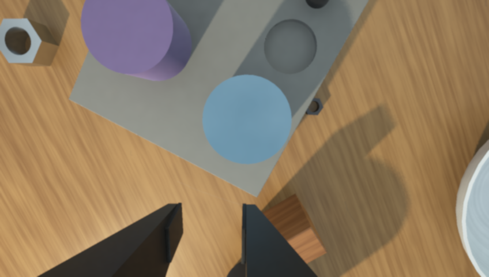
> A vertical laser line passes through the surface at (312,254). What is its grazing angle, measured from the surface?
90 deg.
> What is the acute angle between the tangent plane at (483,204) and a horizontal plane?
3 deg.
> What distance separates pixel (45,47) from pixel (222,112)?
20.4 centimetres.
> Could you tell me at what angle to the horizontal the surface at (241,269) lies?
84 deg.
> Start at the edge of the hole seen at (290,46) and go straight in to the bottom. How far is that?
0.5 centimetres.
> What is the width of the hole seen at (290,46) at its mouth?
3.9 centimetres.
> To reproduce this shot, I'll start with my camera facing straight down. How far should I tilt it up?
8 deg.
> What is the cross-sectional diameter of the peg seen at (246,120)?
5.4 centimetres.
